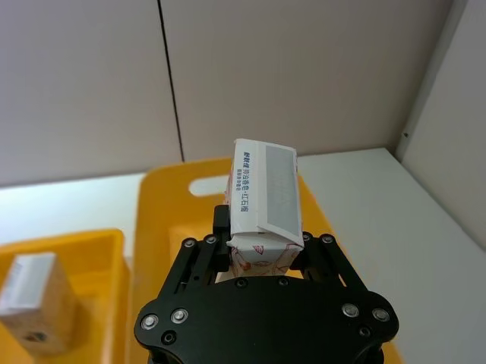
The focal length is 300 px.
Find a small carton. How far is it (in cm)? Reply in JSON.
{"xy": [266, 243], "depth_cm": 14.2}
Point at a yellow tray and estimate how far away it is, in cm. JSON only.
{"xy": [92, 259], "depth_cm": 35.8}
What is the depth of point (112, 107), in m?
0.43
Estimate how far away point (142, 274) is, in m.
0.29
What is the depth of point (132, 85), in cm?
40.8
